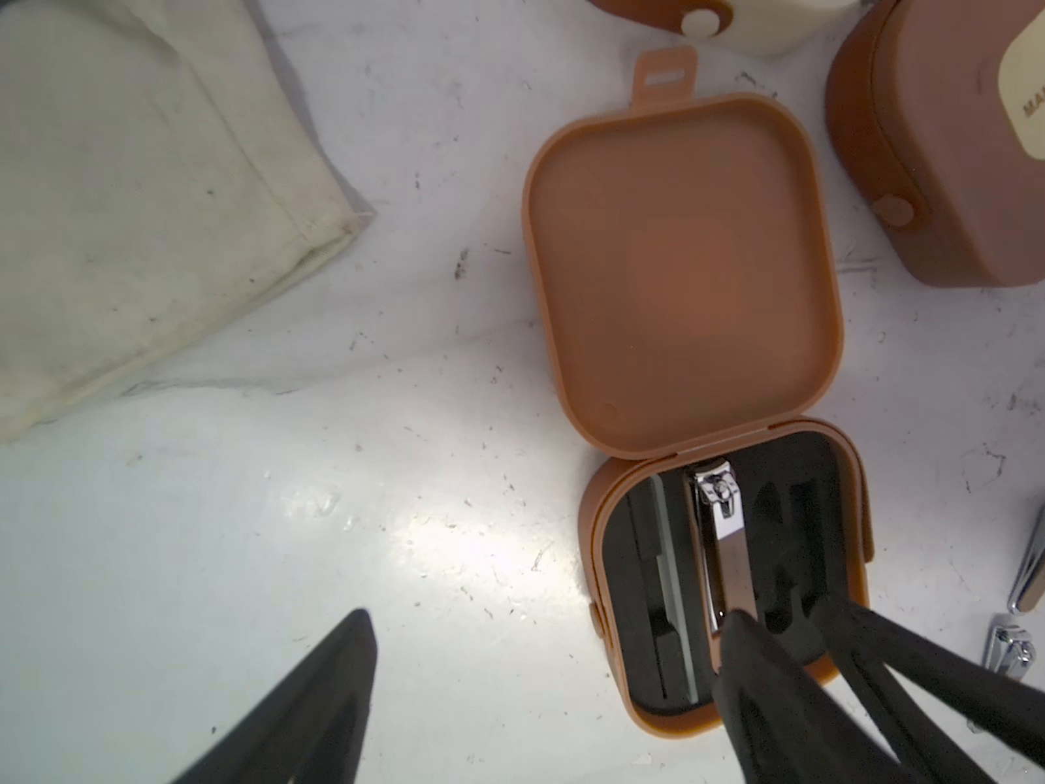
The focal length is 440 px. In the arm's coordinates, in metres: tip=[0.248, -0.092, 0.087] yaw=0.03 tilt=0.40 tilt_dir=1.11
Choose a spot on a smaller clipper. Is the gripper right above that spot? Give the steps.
Smaller clipper: at (1009, 652)
Spot straight below the gripper: (517, 506)
Gap right in the picture ≈ 0.236 m
Gap up in the picture ≈ -0.083 m
Picture right, in the arm's axes = (cos(yaw), sin(yaw)) = (cos(0.03), sin(0.03)) = (1.000, 0.030)
Picture up, in the arm's axes = (-sin(yaw), cos(yaw)) = (-0.030, 1.000)
Move = gap right × picture right + gap up × picture up = 0.236 × (1.000, 0.030) + (-0.083) × (-0.030, 1.000) = (0.238, -0.076) m
New position = tip + move = (0.248, -0.092) + (0.238, -0.076) = (0.486, -0.168) m
Length of the move = √(0.238² + (-0.076)²) = 0.250 m
Lined up (within 0.02 m)? 0.250 ≥ 0.02, so no
